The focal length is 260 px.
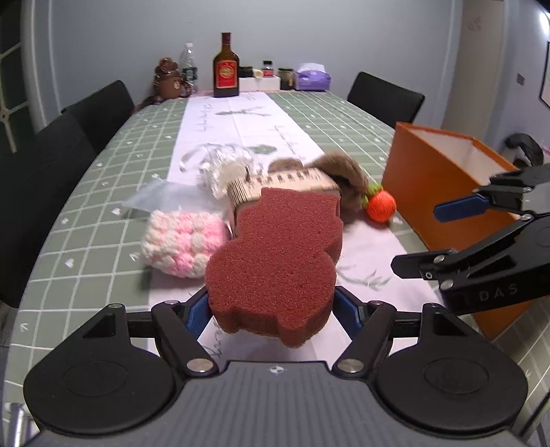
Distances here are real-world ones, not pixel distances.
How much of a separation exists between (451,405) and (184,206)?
349 millimetres

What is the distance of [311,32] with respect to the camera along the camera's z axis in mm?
863

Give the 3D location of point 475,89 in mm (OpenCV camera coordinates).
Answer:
(1935, -1356, 1625)

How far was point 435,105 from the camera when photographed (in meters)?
1.232

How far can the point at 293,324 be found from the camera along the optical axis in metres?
0.113

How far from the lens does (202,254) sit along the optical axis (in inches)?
9.43

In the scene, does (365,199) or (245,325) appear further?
(365,199)

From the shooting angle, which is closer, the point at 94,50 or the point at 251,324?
the point at 251,324

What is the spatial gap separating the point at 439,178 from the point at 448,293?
216mm

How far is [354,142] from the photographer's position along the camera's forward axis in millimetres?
547

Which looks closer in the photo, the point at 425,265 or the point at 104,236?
the point at 425,265

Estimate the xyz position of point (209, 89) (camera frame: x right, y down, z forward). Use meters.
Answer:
(-0.278, -0.587, 0.941)

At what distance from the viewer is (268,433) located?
0.039 meters

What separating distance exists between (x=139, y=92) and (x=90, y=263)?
3.066ft

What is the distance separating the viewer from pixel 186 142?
50.7 centimetres

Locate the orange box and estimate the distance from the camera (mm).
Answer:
(436,178), 267 mm

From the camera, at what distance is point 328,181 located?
259mm

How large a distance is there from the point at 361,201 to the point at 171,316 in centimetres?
28.1
